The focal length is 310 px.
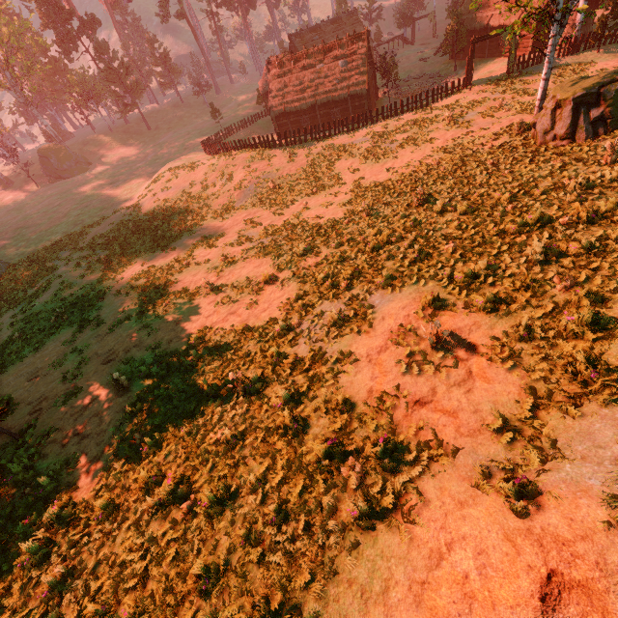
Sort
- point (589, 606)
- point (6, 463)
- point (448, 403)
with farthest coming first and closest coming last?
point (6, 463)
point (448, 403)
point (589, 606)

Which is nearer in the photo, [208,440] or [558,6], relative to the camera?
[208,440]

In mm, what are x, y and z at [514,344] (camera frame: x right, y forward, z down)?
(4366, 6574, 750)

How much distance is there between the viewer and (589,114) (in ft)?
43.4

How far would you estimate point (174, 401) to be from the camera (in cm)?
966

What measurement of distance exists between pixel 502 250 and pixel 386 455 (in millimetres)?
6997

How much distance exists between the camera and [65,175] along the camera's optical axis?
52250mm

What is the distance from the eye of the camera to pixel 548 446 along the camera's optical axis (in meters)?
4.65

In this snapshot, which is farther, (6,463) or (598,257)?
(6,463)

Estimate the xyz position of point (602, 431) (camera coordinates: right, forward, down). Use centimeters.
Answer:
(415, 437, 173)

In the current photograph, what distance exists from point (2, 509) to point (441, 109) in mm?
36111

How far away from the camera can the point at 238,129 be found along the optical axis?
45562 mm

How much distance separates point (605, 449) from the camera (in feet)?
13.5

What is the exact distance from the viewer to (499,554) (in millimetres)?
3848

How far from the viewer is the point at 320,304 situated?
11.4 m

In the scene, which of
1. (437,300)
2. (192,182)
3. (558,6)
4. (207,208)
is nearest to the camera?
(437,300)

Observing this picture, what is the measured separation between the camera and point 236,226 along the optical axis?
72.1 ft

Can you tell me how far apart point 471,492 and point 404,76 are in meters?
56.3

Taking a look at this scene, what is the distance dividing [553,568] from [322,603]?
10.0 ft

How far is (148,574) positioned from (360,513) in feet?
14.2

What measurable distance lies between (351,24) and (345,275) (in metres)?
60.7

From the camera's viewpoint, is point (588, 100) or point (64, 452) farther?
point (588, 100)

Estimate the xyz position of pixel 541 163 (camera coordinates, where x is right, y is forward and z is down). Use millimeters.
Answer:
(10064, 13391, -6298)
